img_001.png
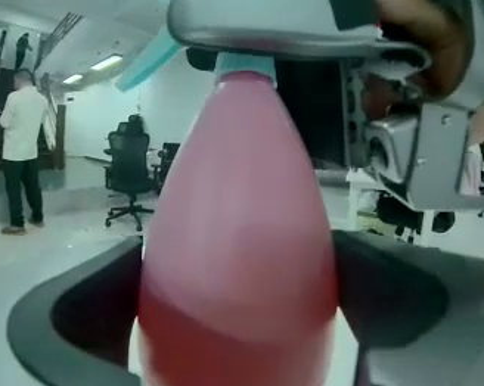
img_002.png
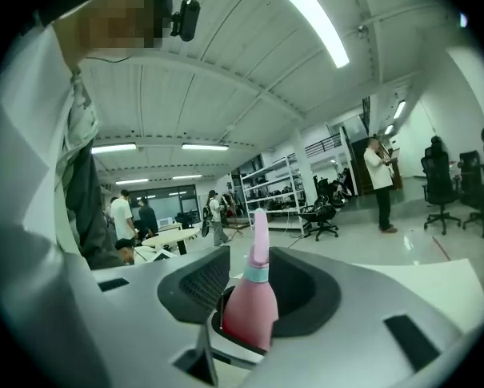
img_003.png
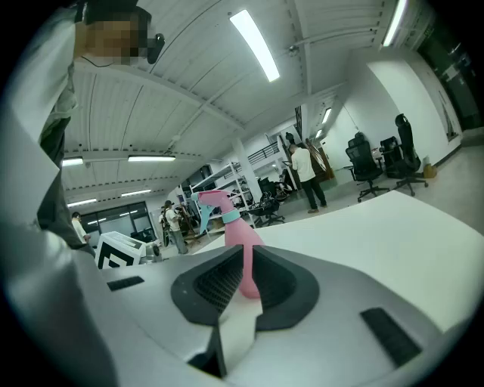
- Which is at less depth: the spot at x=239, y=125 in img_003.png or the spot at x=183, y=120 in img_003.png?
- Should be the spot at x=183, y=120 in img_003.png.
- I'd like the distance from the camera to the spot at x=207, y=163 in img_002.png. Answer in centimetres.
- Close to 472.2cm.
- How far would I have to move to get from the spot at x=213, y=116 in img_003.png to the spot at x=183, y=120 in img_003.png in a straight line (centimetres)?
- Somewhere around 65.9cm.
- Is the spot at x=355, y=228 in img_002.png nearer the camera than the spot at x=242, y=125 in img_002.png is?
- yes
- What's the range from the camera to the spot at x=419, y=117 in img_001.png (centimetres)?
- Roughly 8.4cm from the viewpoint.
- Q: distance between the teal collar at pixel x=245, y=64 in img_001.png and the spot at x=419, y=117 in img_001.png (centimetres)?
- roughly 8.4cm
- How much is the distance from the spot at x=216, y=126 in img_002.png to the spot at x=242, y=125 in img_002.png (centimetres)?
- Somewhere around 62.3cm.
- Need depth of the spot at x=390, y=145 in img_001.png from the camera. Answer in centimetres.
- Depth: 8.9cm.
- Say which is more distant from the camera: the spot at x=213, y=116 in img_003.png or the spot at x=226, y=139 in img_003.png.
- The spot at x=226, y=139 in img_003.png is further.
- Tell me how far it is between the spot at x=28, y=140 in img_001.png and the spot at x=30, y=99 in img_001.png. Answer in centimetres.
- Roughly 37.3cm in a straight line.
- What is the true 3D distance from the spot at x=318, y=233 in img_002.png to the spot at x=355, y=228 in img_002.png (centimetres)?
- About 81.9cm, straight-line.
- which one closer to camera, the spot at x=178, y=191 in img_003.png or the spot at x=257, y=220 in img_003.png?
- That would be the spot at x=257, y=220 in img_003.png.
